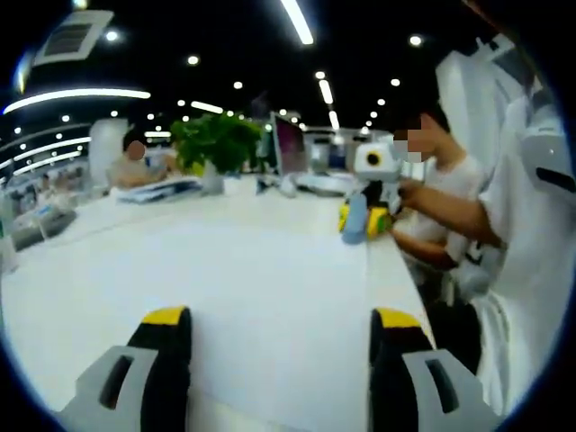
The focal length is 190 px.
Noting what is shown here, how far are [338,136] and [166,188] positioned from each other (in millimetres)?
5732

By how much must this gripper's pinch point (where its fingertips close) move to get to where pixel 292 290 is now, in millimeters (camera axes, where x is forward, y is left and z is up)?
(26, -6, -5)

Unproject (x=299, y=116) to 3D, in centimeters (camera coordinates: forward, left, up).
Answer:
(510.8, -33.5, 318.2)

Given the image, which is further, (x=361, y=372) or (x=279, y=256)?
(x=279, y=256)

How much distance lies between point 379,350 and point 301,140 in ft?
2.932

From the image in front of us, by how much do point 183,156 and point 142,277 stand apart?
1.596 ft

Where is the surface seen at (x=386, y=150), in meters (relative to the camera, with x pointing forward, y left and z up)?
(0.270, -0.163, 0.119)

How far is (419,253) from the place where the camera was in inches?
19.92

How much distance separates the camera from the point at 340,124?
5.053 metres

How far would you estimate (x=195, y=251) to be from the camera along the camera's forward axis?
20.6 centimetres

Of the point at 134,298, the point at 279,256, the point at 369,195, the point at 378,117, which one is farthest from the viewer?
the point at 378,117

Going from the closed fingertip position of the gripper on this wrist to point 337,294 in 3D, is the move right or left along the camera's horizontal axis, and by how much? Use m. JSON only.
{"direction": "right", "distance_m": 0.043}

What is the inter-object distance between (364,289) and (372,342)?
0.221 feet

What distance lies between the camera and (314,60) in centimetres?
265.8

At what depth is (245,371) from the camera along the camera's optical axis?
7.8 centimetres

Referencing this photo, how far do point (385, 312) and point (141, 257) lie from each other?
251 millimetres

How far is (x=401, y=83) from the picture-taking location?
106.74 inches

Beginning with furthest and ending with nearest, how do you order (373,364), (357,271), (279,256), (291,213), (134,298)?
(291,213) → (279,256) → (357,271) → (134,298) → (373,364)

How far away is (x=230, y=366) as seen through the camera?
0.079 m

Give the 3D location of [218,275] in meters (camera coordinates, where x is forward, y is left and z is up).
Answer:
(0.165, 0.065, -0.049)

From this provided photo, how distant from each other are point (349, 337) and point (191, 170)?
2.025ft

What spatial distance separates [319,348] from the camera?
0.094 metres

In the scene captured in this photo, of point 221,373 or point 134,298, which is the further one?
point 134,298

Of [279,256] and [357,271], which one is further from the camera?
[279,256]

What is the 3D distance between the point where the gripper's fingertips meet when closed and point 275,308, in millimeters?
14

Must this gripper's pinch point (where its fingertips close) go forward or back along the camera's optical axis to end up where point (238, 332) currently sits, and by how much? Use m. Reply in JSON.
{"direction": "back", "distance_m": 0.020}

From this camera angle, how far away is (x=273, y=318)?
12.0 cm
